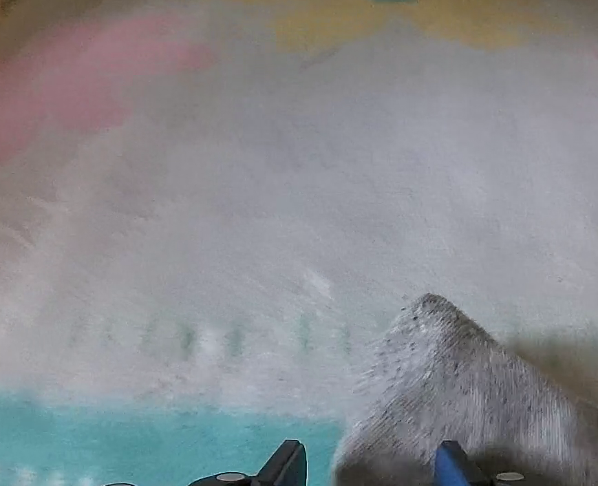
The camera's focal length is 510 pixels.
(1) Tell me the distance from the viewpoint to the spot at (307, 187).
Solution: about 11 inches
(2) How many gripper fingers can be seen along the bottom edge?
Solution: Two gripper fingers can be seen.
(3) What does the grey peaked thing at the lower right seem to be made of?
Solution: It seems to be made of a soft, textured fabric.
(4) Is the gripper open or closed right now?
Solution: It's open.
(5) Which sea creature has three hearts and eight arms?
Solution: An octopus
